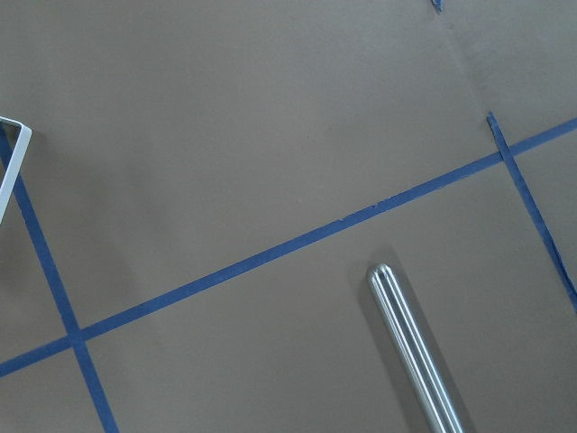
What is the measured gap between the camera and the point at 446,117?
15.05 inches

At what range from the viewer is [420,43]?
0.389m

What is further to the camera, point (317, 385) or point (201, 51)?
point (201, 51)

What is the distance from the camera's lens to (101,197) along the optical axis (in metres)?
0.345

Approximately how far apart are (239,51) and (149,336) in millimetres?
253

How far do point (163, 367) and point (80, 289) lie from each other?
91mm

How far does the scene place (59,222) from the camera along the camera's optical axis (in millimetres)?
339

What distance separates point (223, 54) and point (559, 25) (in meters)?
0.326

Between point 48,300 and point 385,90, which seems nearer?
point 48,300

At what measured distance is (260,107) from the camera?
1.204 ft

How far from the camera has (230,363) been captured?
1.112ft

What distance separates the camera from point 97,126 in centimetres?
35.1

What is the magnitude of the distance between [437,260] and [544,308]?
10.6 cm

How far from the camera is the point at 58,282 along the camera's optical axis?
13.15 inches

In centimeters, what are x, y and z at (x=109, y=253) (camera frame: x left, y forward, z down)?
(14.6, 34.0, 2.8)

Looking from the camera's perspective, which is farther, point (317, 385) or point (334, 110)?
point (334, 110)

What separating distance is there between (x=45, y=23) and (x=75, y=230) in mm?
181

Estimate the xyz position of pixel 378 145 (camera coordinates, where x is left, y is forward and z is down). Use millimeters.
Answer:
(-79, 373, -65)

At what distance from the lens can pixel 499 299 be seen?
14.43 inches

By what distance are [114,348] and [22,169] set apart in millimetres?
164

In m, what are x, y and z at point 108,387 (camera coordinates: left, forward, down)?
(0.141, 0.328, 0.132)
